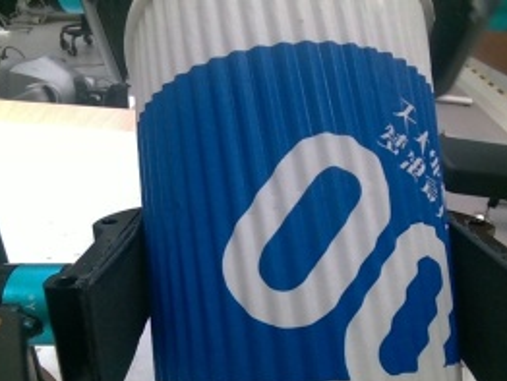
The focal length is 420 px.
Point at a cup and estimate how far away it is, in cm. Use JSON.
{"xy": [304, 341], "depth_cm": 7.1}
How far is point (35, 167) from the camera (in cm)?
40.6
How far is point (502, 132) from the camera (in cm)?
244.5
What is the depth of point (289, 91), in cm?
7.5
